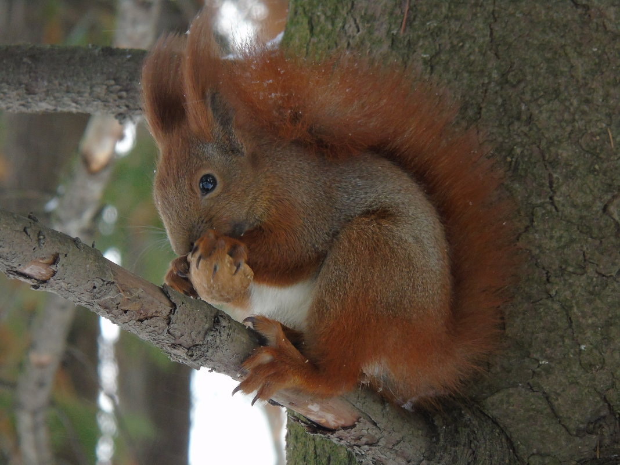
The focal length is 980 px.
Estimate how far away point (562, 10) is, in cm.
47.7
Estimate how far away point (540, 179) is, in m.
0.463
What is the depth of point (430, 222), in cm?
46.4
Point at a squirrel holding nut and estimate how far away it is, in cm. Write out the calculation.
Position in the image: (328, 216)
Opposite edges: (154, 46), (480, 362)
Size in pixels = √((480 − 154)² + (362 − 46)²) = 454 px
Physical size ≈ 22.0 cm
Depth = focal length × physical size ÷ size in pixels = 980 × 22.0 ÷ 454 = 47.5 cm
